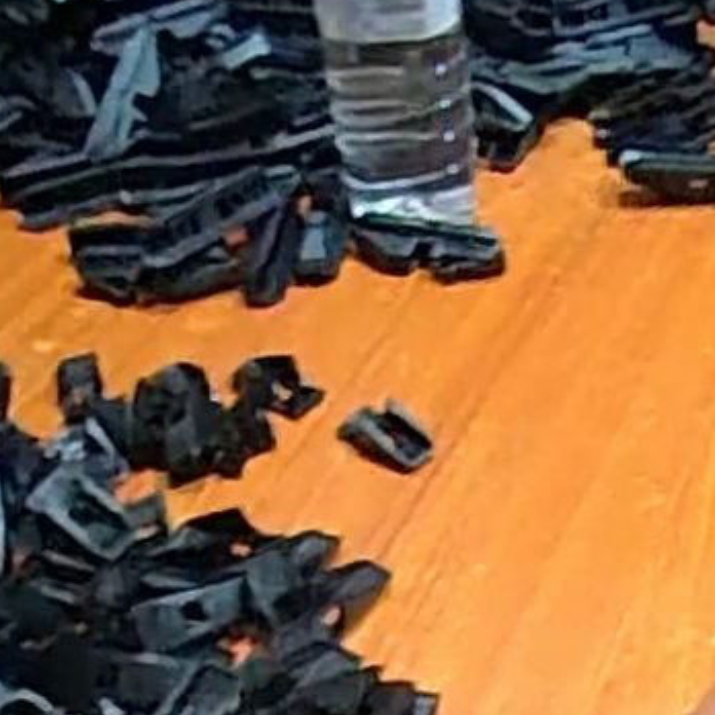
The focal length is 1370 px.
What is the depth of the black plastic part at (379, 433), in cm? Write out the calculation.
Endpoints: (356, 410), (426, 465)
Physical size ≈ 3.5 cm
Apparent size = √((426 - 356)² + (465 - 410)²) = 89 px
Depth = focal length · physical size / apparent size = 1370 · 3.5 / 89 = 53.9 cm
